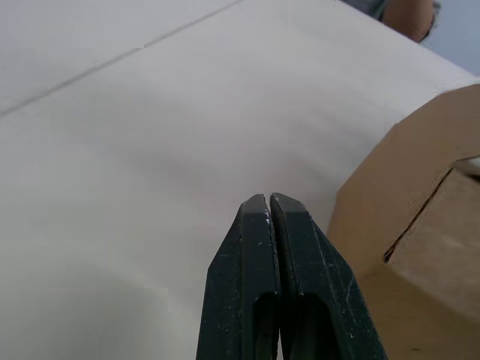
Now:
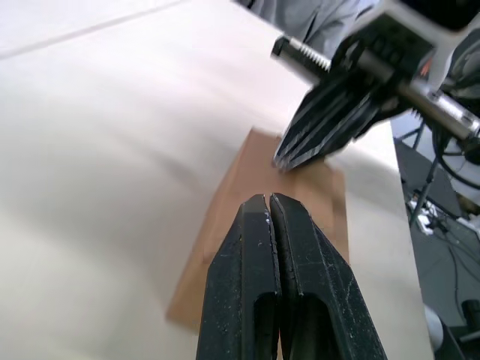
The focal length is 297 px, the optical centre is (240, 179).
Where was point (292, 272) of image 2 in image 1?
on the gripper
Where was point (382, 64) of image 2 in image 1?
out of view
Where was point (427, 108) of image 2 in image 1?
out of view
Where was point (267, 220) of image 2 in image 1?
on the gripper
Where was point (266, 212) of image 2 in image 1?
on the gripper
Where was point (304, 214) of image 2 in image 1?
on the gripper
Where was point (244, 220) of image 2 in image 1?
on the gripper
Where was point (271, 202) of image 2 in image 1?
on the gripper
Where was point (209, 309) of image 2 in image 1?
on the gripper
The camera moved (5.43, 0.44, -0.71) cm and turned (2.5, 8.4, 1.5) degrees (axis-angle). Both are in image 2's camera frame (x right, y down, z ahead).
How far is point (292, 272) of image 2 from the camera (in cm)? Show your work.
Match in image 1: it moves with the camera, so can't triangulate
Depth: about 6.0 cm
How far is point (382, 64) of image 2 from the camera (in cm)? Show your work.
Match in image 1: out of view, so can't triangulate
Depth: about 13.9 cm
